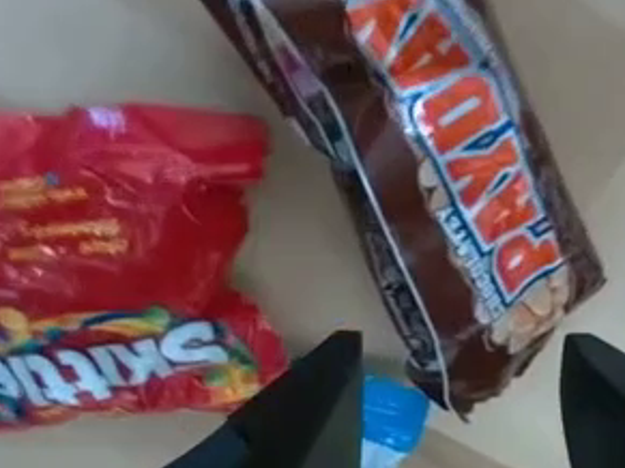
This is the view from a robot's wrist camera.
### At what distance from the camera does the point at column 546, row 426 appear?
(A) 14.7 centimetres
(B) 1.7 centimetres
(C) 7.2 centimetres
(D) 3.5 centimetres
A

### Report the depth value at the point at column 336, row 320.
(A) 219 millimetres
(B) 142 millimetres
B

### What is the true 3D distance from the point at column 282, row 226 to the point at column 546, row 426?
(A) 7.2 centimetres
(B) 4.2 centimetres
A

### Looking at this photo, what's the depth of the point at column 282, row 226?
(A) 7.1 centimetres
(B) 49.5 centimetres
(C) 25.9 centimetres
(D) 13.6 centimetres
D

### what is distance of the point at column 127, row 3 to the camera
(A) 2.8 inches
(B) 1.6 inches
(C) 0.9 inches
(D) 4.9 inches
D

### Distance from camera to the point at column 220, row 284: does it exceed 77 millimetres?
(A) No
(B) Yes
B

